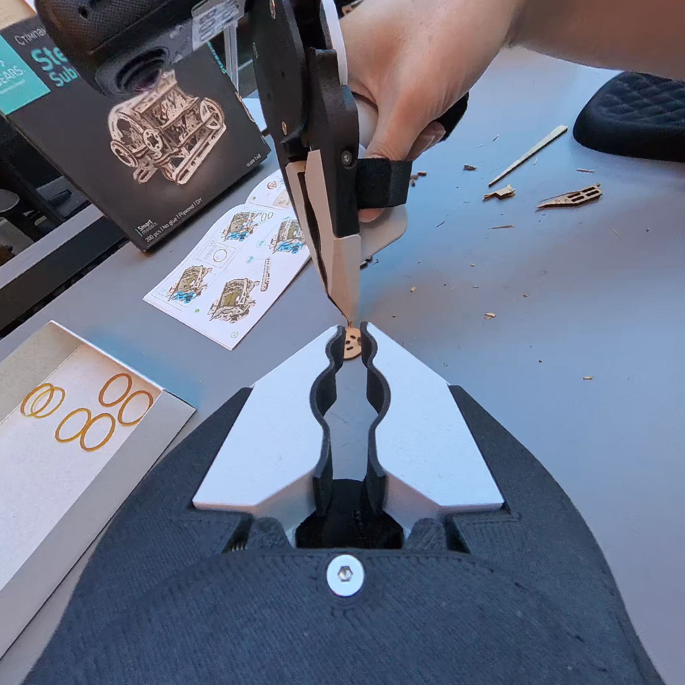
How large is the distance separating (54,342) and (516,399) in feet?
1.213

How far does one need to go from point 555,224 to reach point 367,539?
253 mm

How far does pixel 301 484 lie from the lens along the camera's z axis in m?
0.068

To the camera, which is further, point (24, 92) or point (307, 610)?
point (24, 92)

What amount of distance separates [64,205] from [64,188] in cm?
5.1

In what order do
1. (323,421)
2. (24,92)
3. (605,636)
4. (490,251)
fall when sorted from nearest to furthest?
1. (605,636)
2. (323,421)
3. (490,251)
4. (24,92)

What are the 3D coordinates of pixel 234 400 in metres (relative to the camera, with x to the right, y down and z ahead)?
(-0.031, 0.017, 0.092)

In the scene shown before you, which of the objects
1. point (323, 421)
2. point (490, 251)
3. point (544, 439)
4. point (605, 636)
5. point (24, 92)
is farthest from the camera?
point (24, 92)

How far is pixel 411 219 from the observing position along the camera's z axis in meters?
0.286

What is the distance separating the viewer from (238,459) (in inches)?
2.91

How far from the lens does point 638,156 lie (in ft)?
0.827

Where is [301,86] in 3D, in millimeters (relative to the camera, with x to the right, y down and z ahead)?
(-17, -109, 142)

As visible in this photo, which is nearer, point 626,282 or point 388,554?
point 388,554

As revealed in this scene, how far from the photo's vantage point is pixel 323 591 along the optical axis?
0.154ft

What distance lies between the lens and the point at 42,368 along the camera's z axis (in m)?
0.287

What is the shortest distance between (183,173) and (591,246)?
1.285 feet

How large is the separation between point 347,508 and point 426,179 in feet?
0.986

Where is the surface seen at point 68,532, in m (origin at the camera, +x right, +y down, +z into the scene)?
(-0.149, 0.104, 0.175)

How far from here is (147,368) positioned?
266mm

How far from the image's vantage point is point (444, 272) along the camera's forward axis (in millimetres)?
239

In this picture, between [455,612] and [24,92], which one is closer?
[455,612]

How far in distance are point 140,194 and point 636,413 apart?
0.444m

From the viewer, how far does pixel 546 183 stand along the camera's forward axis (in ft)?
0.868
